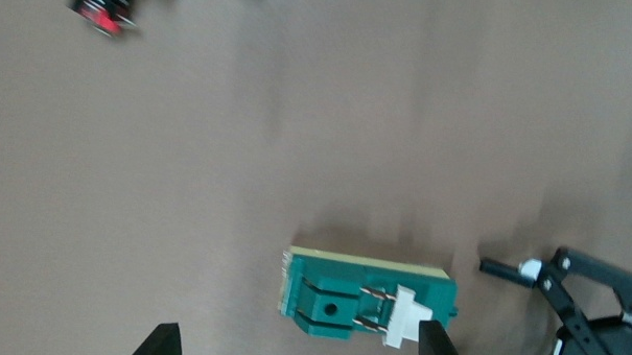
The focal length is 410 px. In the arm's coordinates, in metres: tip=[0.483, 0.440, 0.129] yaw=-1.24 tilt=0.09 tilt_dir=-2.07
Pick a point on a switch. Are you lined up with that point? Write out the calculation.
Switch: pixel (368, 299)
Where the gripper would land: (299, 232)
Offset right in the image ~ 0.045 m
Offset up in the image ~ -0.039 m
Image right, in the arm's axes = (cos(yaw), sin(yaw)) = (cos(-1.24), sin(-1.24)) = (0.325, -0.946)
Image up, in the arm's axes = (-sin(yaw), cos(yaw)) = (0.946, 0.325)
Move = offset right * image right + offset up * image up = 0.045 * (0.325, -0.946) + (-0.039) * (0.946, 0.325) = (-0.022, -0.055) m
Goal = tip + move = (0.483, 0.440) + (-0.022, -0.055) = (0.461, 0.385) m
Length of the move = sqrt((-0.022)**2 + (-0.055)**2) = 0.059 m
Lined up (within 0.02 m)? 0.059 >= 0.02, so no
